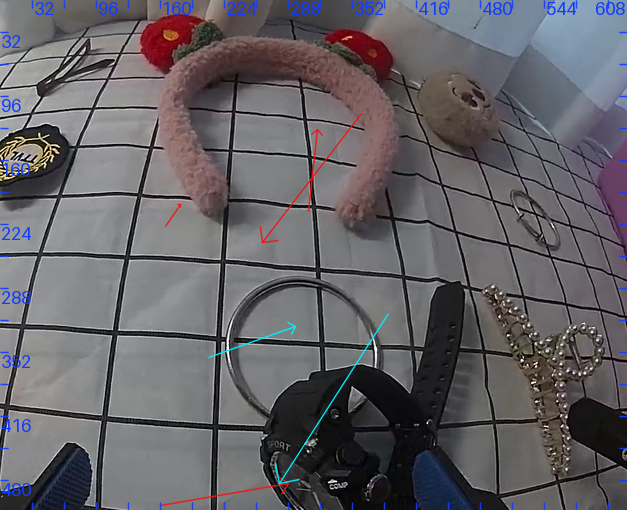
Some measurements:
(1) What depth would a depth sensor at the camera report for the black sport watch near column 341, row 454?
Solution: 109 mm
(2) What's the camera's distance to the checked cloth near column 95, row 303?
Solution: 163 mm
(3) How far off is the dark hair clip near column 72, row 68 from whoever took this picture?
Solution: 247 mm
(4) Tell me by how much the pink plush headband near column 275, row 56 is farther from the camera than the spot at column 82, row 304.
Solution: 104 mm
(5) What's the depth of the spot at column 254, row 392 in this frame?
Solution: 162 mm
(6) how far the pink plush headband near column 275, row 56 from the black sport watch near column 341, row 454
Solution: 257 mm
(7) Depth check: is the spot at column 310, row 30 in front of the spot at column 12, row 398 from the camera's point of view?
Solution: no
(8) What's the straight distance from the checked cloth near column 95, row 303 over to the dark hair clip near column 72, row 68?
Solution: 207 mm
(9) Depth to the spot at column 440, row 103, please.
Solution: 273 mm
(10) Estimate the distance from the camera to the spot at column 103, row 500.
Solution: 120 mm
